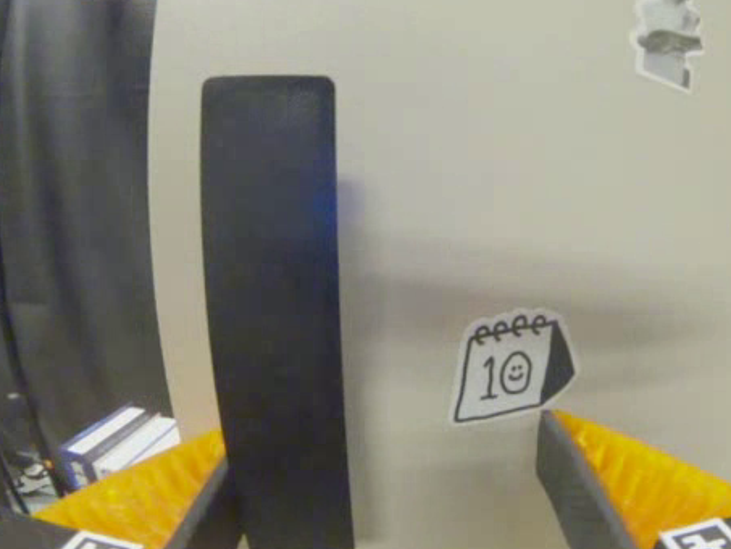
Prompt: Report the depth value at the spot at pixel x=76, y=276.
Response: ~70.1 centimeters.

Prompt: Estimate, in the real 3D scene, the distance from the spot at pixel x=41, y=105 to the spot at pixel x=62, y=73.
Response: ~6.5 centimeters.

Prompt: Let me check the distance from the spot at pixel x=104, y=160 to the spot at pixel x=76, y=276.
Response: ~19.8 centimeters.

